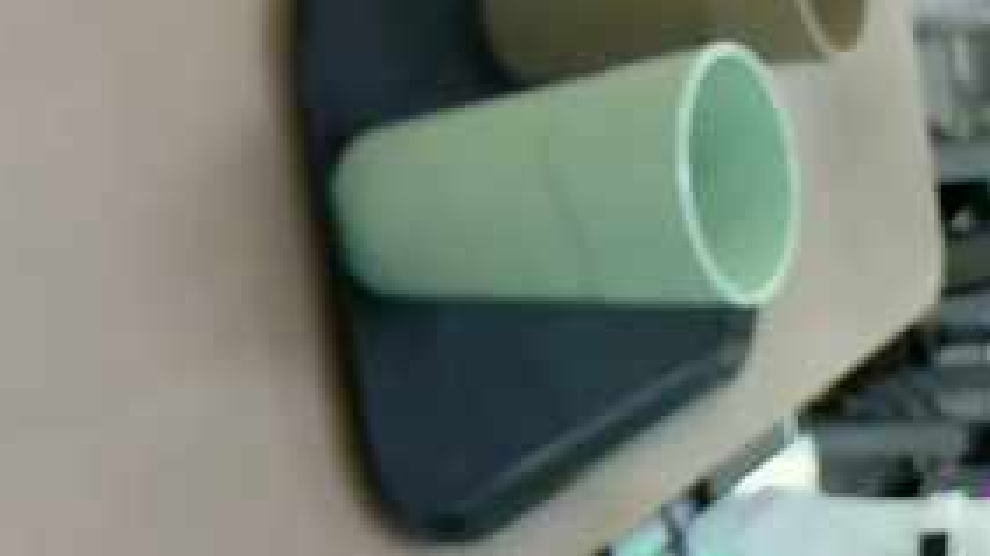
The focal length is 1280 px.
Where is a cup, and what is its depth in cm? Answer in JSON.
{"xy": [634, 183], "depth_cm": 39.0}
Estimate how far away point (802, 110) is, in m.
0.875
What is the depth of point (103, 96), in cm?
38.8
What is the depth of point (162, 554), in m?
0.388
